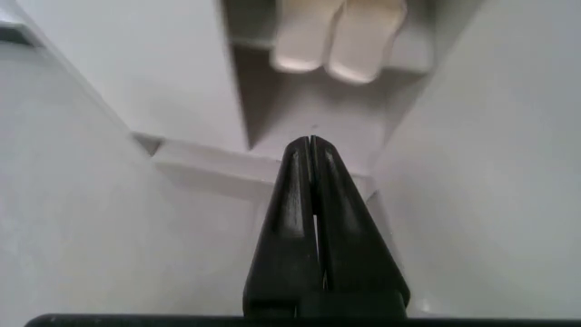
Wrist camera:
Input: The spot at (220, 142) closer than the spot at (61, 27)? Yes or no?
Output: No.
Input: Is the spot at (122, 69) further back in the scene than the spot at (365, 60)? Yes or no?
Output: Yes.
Input: Looking at this photo, what's the depth of the spot at (158, 142)? I need it in cm.
Output: 80
